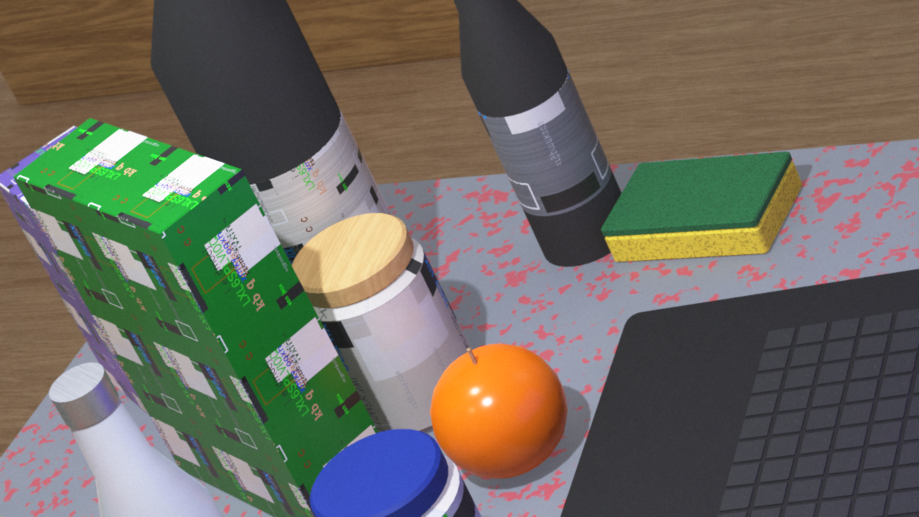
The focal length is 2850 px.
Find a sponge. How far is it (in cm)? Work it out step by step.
Position in the image: (702, 207)
Edges: (609, 215), (793, 201)
Size in the image = √((793 − 609)² + (215 − 201)²) = 185 px
Physical size ≈ 11.2 cm
Depth = focal length × physical size ÷ size in the image = 2850 × 11.2 ÷ 185 = 172.5 cm
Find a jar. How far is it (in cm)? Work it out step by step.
Position in the image: (383, 315)
Edges: (338, 221), (431, 400)
Size in the image = √((431 − 338)² + (400 − 221)²) = 202 px
Physical size ≈ 11.8 cm
Depth = focal length × physical size ÷ size in the image = 2850 × 11.8 ÷ 202 = 166.5 cm
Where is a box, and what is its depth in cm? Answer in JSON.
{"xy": [199, 311], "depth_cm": 153.7}
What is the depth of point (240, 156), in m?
1.656
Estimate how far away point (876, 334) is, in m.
1.561
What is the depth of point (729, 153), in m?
3.175
